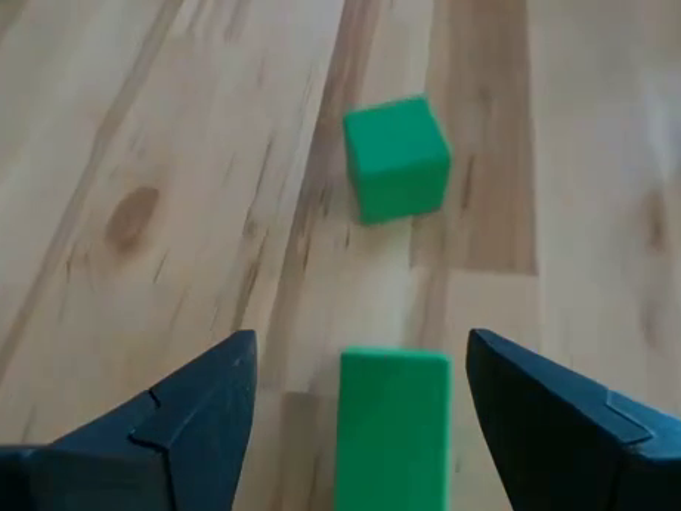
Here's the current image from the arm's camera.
jaw alignment to the green cube ... 14 millimetres to the right and 34 millimetres up.
the green cube forward separation from fingertips along the tool axis ... 62 millimetres.
gripper lateral delta to the green block ... 8 millimetres to the right.
